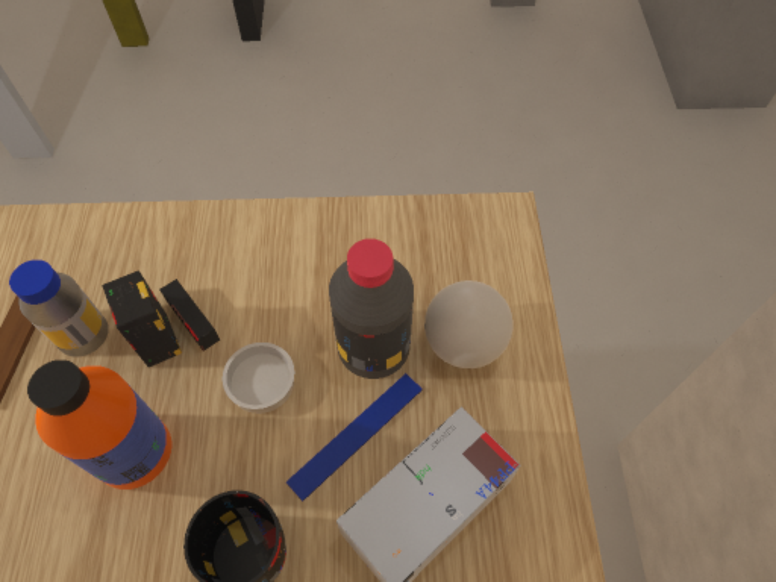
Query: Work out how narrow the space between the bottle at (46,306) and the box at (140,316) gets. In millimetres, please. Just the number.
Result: 21
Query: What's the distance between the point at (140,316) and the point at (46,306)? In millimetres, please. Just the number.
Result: 69
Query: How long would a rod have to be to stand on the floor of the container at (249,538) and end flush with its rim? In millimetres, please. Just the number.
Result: 56
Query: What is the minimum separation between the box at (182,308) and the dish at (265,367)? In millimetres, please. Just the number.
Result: 25
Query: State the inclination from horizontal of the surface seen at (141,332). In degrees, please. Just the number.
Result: 90
